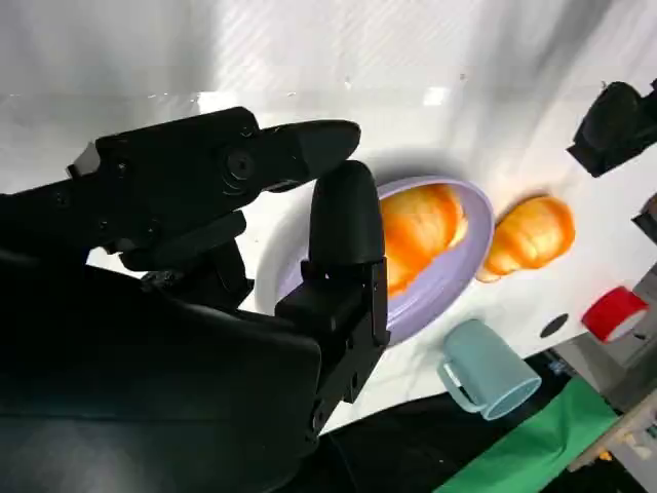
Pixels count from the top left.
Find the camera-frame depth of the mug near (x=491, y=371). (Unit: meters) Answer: 0.441
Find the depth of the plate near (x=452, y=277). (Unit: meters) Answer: 0.372
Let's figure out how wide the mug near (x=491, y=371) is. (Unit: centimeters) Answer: 11.3
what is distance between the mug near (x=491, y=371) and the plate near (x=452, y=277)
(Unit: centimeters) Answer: 14.4
